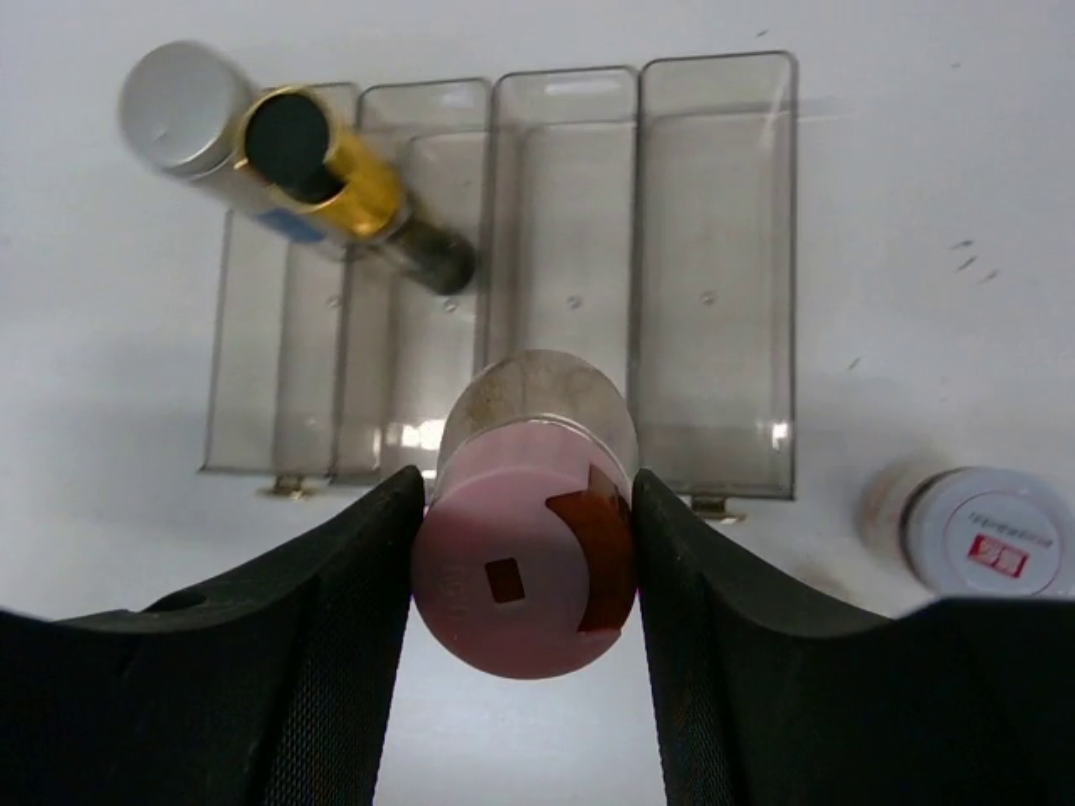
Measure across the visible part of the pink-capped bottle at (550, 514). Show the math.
Physical size: about 3.7 cm
Edge pixels: (429, 513), (627, 515)
Size in the image = sqrt((627 - 429)^2 + (515 - 513)^2) = 198 px
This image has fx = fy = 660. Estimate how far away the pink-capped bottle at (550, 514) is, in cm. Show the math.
Depth = focal length * physical size / size in the image = 660 * 3.7 / 198 = 12.3 cm
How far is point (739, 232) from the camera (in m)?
0.386
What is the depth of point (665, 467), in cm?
38.4
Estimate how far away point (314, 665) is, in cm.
8.7
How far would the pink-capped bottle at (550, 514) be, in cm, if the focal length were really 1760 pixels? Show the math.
Depth = focal length * physical size / size in the image = 1760 * 3.7 / 198 = 32.9 cm
